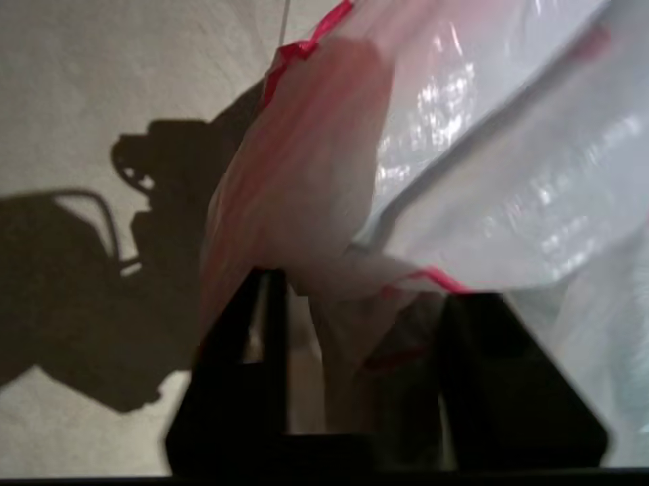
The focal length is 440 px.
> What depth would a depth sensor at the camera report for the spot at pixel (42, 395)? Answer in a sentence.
The spot at pixel (42, 395) sits 35.7 centimeters from the camera.
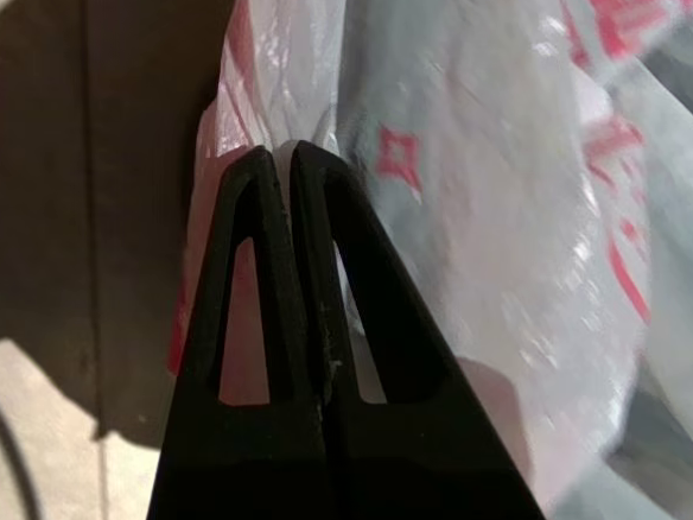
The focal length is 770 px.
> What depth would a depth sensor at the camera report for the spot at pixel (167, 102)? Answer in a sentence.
The spot at pixel (167, 102) sits 40.8 centimeters from the camera.
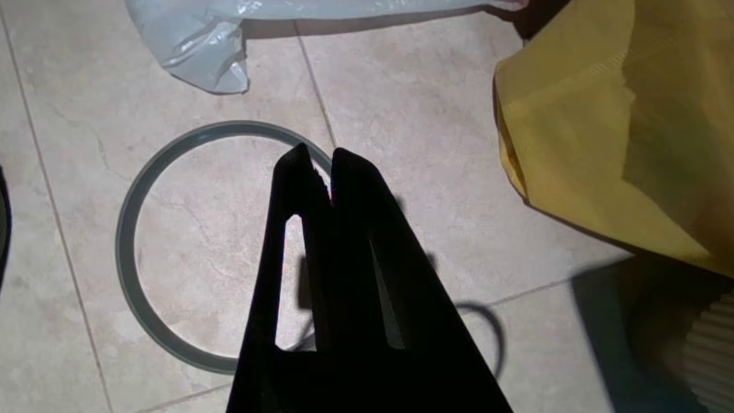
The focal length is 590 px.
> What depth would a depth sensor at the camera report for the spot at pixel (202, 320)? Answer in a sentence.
The spot at pixel (202, 320) sits 59.7 centimeters from the camera.
